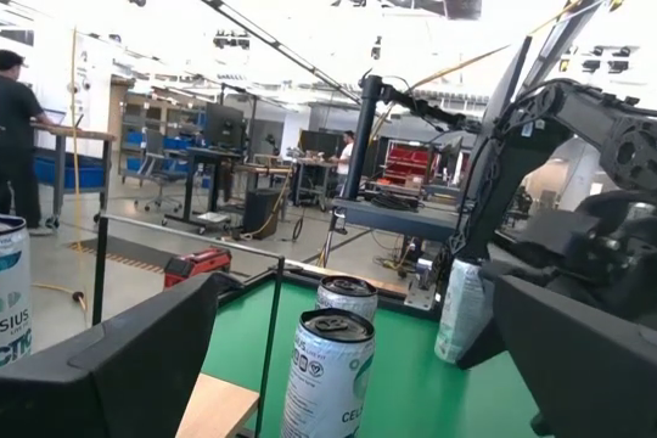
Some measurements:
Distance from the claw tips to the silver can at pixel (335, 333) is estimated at 6.4 inches.
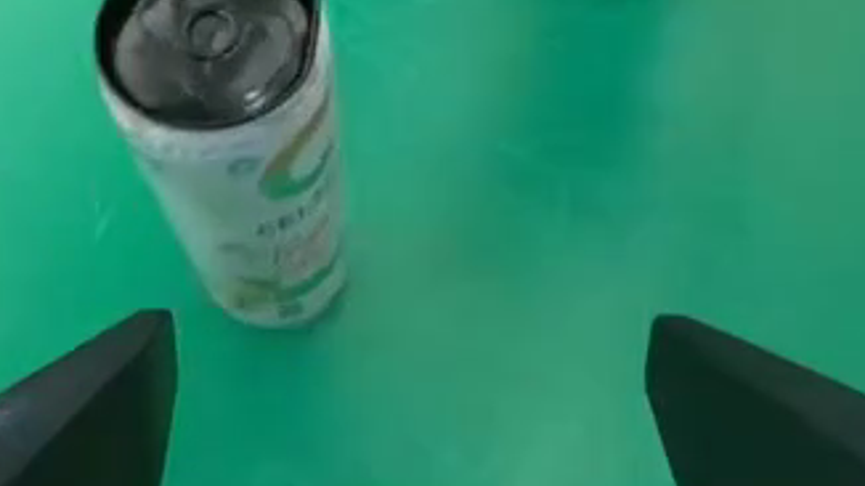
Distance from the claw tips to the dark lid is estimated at 4.8 inches.
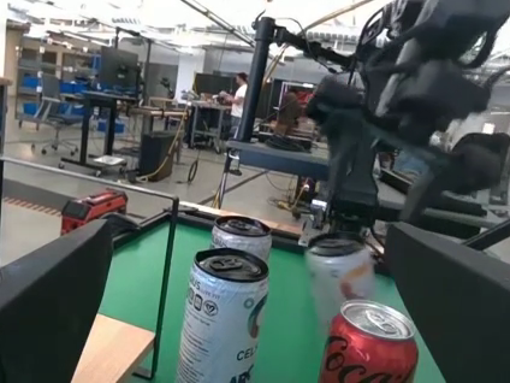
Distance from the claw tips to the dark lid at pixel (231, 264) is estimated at 6.9 inches.
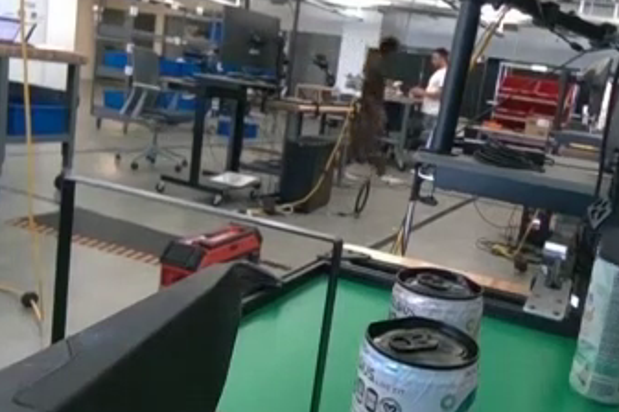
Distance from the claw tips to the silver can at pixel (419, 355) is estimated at 6.4 inches.
